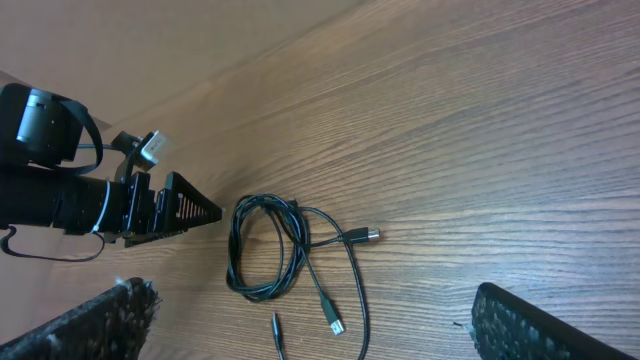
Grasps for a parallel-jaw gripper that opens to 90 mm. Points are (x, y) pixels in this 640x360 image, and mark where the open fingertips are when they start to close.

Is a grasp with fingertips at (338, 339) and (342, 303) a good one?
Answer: No

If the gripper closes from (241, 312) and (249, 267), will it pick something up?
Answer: Yes

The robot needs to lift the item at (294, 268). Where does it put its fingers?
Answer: [[275, 232], [294, 194]]

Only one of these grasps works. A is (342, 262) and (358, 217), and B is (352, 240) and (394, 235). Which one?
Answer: A

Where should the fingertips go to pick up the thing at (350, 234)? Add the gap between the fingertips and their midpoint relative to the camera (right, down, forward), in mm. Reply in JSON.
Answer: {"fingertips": [[351, 225], [353, 256]], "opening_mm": 36, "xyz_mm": [42, 73, 381]}

